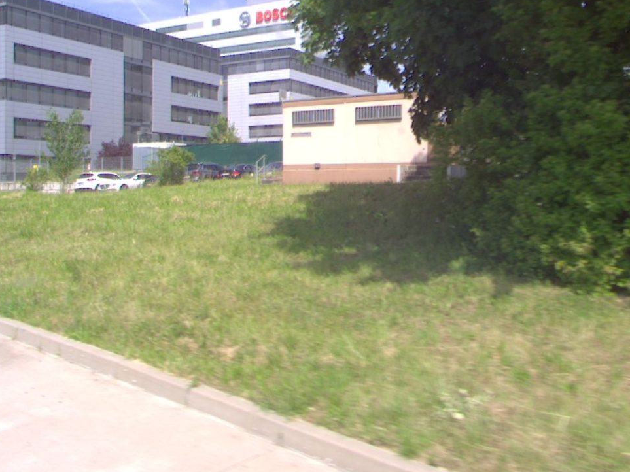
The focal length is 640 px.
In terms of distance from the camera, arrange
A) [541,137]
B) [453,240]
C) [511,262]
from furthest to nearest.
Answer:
1. [453,240]
2. [511,262]
3. [541,137]

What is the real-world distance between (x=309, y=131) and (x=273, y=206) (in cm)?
1166

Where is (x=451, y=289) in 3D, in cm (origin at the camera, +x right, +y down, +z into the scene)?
(143, 53, 669)

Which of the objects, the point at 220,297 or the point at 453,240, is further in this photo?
the point at 453,240

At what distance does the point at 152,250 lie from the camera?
10.1m

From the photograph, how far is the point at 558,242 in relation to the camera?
21.5 feet

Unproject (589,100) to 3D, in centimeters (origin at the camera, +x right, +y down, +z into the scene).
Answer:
(282, -134, 639)

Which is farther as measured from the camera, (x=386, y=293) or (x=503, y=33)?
(x=503, y=33)

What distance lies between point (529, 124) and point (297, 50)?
5540 millimetres

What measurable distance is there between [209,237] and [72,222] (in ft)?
13.1

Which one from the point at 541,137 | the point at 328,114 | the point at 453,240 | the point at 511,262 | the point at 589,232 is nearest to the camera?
the point at 589,232

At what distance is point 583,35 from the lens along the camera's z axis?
6.21 m

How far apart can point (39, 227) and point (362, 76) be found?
277 inches

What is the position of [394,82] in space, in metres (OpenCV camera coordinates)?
(1.67, -3.10, 13.20)

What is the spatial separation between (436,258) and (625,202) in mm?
2822

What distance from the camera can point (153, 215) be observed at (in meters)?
14.4

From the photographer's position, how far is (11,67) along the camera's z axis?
75.7 meters

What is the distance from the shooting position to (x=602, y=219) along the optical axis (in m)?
6.39

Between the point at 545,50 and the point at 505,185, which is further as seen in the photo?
the point at 505,185

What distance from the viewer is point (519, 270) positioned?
23.1 feet

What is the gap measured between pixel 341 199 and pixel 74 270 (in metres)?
9.02

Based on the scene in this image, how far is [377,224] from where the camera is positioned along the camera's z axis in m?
12.0

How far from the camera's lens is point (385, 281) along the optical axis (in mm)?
7240
